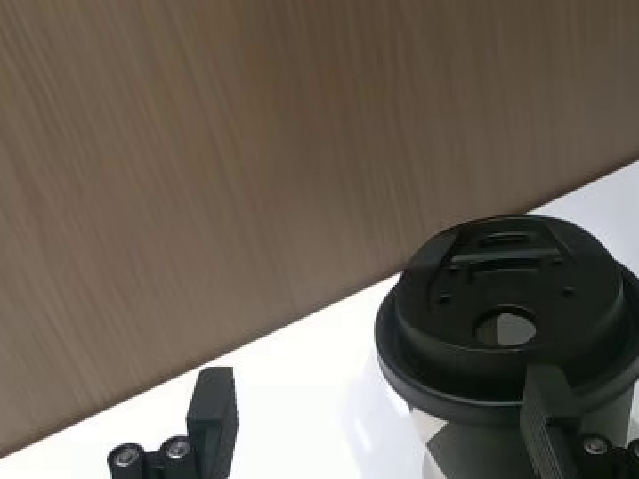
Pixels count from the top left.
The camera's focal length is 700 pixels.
**Depth to the point at (636, 307), please. Round it.**
21 centimetres

**How far away does the point at (129, 155) sit from the point where this was shot? Round it.**
35 centimetres

**Let me know the depth of the point at (84, 77). Round it.**
33 centimetres

**Do you think the point at (36, 15) or the point at (460, 178) is closer to the camera?**
The point at (36, 15)

